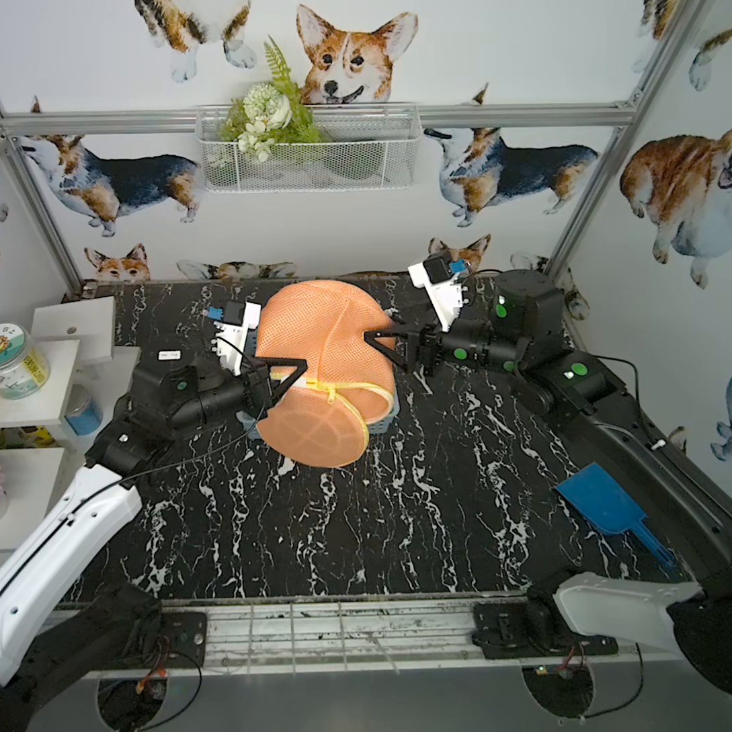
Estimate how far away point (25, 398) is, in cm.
76.2
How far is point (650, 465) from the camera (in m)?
0.461
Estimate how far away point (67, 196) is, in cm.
108.0
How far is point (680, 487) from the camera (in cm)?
44.6
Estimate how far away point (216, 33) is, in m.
0.844
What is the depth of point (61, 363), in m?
0.806
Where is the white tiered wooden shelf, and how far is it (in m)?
(17, 468), 0.790 m
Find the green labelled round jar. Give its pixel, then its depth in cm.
(13, 365), 70.8 cm
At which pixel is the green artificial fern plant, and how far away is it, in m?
(268, 112), 0.803 m
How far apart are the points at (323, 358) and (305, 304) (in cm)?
8.4
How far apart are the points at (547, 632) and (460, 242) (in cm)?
81.6
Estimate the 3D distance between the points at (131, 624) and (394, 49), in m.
0.967
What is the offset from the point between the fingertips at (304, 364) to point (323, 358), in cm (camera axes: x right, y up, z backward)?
2.5, 0.8, -0.1
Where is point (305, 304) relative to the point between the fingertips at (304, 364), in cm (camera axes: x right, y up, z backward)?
0.0, 8.0, 3.3
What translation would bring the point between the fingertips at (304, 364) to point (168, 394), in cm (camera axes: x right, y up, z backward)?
-14.8, -2.0, 14.2
